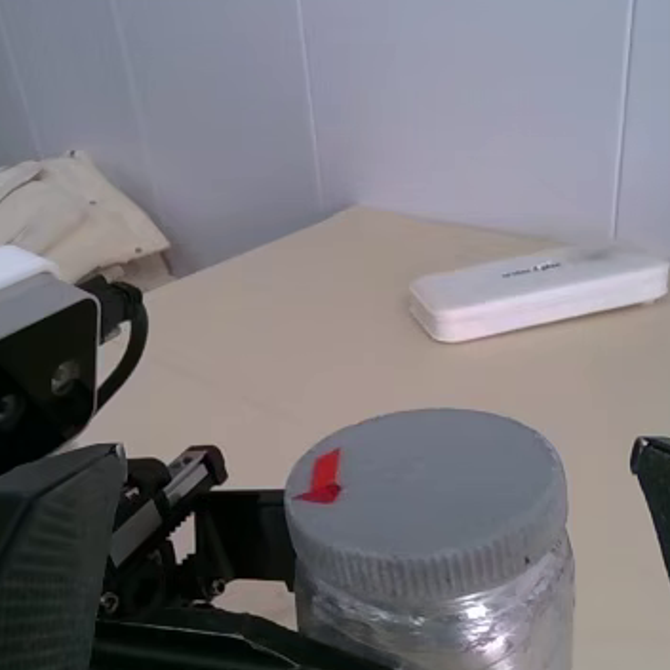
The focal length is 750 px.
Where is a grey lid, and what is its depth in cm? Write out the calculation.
Location: (450, 505)
Opposite edges: (286, 504), (566, 504)
Apparent span = 566 - 286 = 280 px
Physical span ~ 4.9 cm
Depth = focal length * physical span / apparent span = 750 * 4.9 / 280 = 13.1 cm
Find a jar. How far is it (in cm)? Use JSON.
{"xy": [436, 562], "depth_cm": 11.9}
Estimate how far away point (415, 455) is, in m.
0.142
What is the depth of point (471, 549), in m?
0.119
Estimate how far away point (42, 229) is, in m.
0.987
